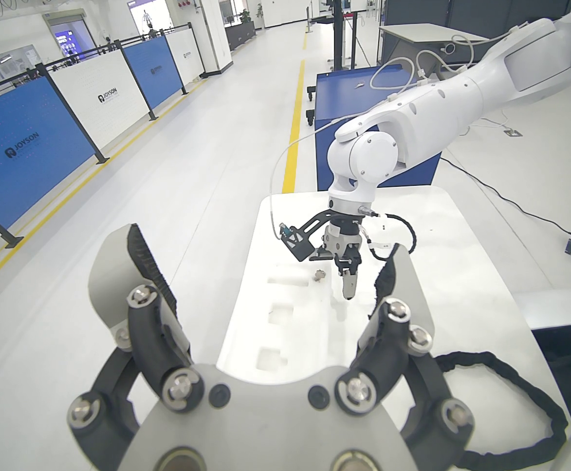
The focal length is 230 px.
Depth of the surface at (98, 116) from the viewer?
279 cm
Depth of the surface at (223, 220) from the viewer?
172 cm
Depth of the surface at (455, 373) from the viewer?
41 cm
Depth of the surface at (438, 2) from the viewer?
284 cm
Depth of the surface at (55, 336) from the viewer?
118 cm
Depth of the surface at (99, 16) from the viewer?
454 cm
